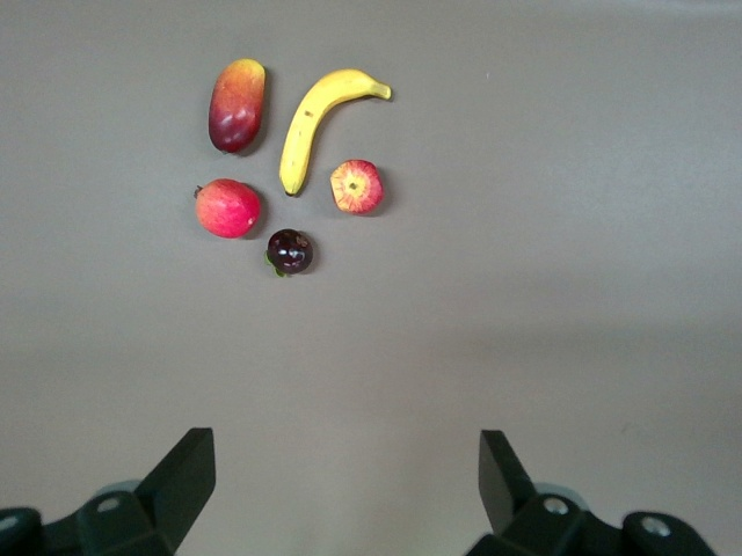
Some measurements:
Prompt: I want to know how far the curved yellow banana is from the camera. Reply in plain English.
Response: Roughly 0.577 m.

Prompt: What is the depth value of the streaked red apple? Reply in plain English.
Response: Looks like 0.555 m.

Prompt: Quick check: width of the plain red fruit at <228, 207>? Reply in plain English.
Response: Close to 0.082 m.

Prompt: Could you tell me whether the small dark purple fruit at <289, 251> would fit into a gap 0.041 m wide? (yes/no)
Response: No

